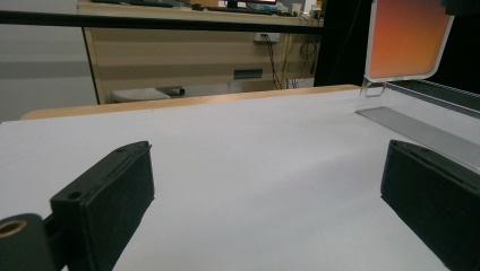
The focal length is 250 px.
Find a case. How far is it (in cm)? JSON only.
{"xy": [405, 38], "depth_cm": 27.1}
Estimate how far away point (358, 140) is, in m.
0.374
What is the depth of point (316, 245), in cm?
20.1
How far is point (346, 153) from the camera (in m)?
0.337
